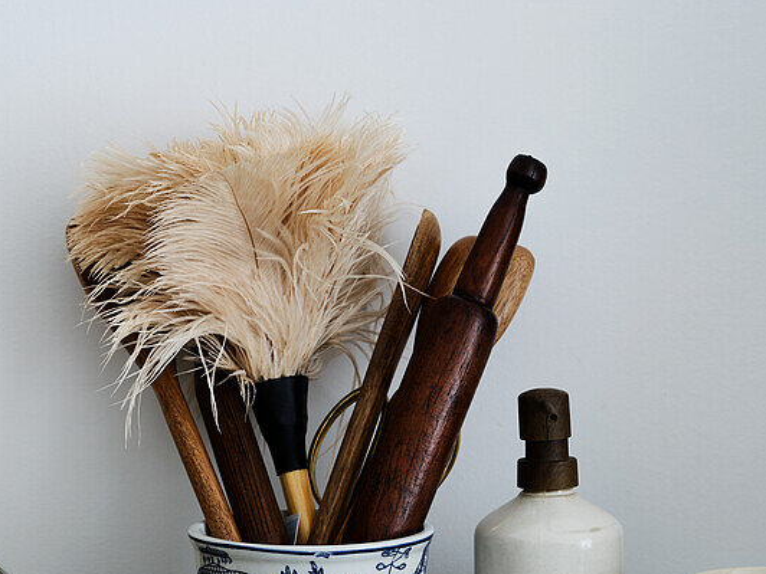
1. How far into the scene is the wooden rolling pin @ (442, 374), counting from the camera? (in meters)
1.211m
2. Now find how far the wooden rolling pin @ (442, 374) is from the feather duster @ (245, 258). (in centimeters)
12.5cm
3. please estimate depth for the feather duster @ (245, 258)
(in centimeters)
122.4cm
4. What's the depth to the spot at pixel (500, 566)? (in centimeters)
120.6cm
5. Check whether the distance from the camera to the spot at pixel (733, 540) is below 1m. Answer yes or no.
No
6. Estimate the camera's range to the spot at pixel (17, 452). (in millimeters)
1313mm
